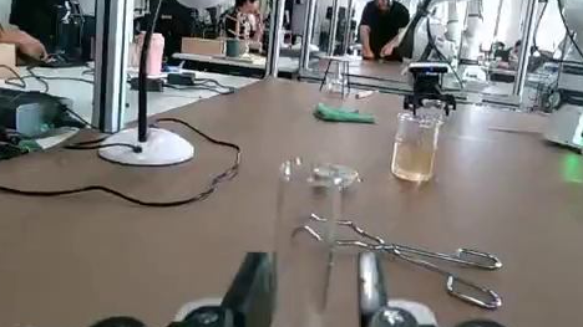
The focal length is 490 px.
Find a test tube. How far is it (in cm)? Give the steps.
Pixel: (309, 188)
Endpoints: (276, 285), (327, 290)
Span in the image = √((327 − 276)² + (290 − 285)²) = 51 px
Physical span ≈ 1.5 cm
Distance = focal length × physical span ÷ span in the image = 490 × 1.5 ÷ 51 = 14.4 cm
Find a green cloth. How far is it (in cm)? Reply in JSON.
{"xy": [329, 113], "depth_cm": 123.9}
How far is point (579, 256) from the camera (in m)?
0.555
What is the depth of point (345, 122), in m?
1.236
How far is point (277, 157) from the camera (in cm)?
82.7
